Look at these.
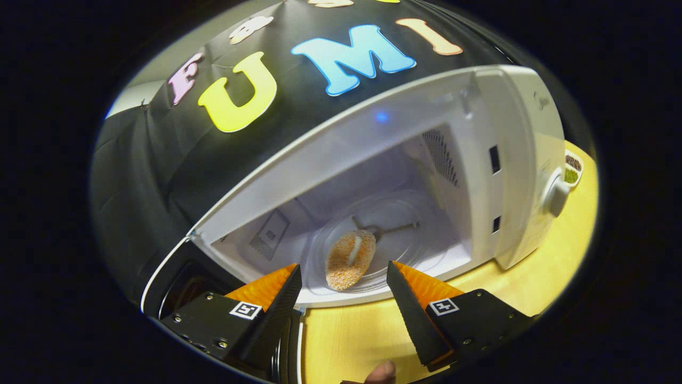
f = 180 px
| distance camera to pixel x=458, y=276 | 169 mm |
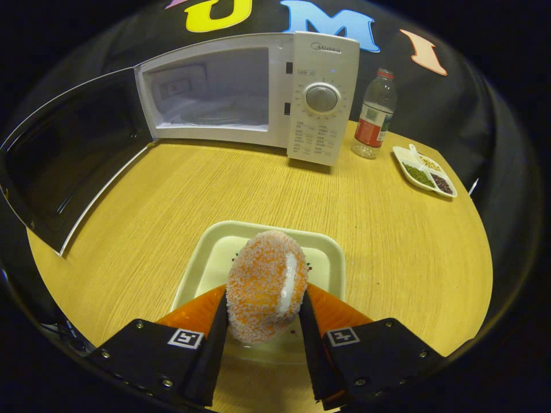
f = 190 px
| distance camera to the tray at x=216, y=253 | 181 mm |
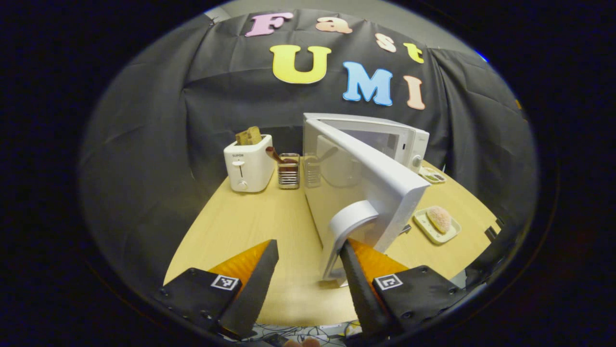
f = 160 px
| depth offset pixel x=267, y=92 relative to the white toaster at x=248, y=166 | 243 mm |
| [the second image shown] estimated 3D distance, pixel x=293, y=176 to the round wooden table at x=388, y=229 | 164 mm |
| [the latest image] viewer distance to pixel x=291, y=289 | 208 mm |
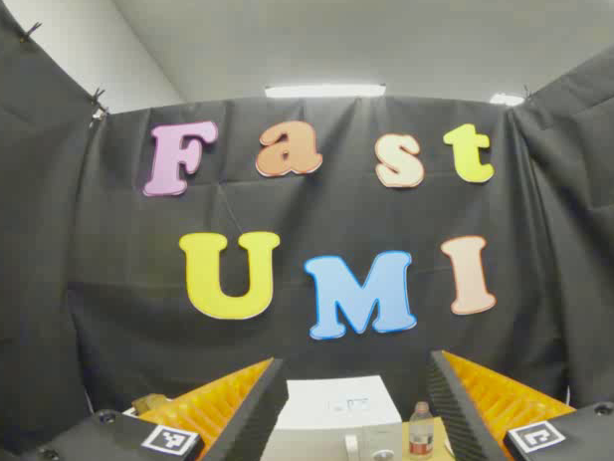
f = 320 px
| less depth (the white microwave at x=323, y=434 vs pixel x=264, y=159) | the white microwave at x=323, y=434 |
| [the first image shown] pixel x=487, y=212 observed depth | 109 mm |
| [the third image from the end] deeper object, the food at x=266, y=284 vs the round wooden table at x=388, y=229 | the round wooden table |
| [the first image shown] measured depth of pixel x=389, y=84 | 379 mm |
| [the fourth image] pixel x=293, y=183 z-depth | 1179 mm |
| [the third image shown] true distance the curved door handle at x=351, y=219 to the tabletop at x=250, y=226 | 331 mm |
